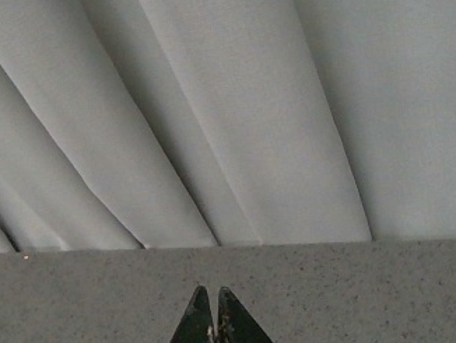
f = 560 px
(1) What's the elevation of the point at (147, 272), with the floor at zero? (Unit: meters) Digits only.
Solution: 0.000
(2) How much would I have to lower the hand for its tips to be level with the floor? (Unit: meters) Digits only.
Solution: 0.315
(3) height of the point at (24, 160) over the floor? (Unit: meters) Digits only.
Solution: 0.145
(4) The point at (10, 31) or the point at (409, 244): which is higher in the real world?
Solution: point at (10, 31)
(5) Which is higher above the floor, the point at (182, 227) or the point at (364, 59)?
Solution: point at (364, 59)
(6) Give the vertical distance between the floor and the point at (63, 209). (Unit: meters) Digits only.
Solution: 0.071
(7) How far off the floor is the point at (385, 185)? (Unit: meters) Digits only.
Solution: 0.046
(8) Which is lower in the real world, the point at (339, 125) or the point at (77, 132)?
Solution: point at (339, 125)
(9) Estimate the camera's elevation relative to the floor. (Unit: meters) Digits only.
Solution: 0.393
